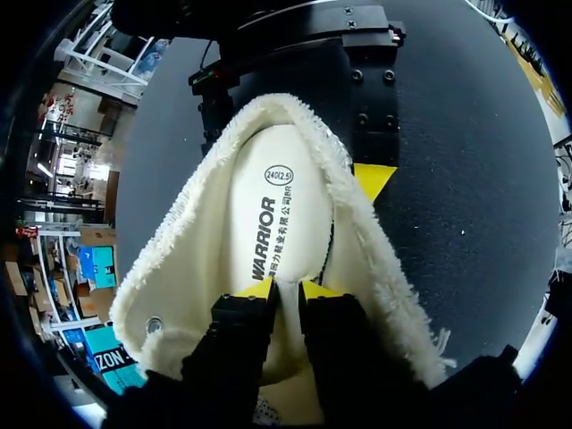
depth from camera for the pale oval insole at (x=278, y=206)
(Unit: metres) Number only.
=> 0.103
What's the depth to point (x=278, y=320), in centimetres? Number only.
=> 10.0
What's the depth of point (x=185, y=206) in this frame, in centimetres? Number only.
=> 8.7
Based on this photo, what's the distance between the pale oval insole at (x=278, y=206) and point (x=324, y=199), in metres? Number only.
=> 0.025
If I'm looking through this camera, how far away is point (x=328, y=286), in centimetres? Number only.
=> 9.6
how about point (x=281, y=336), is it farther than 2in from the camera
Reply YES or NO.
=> YES.
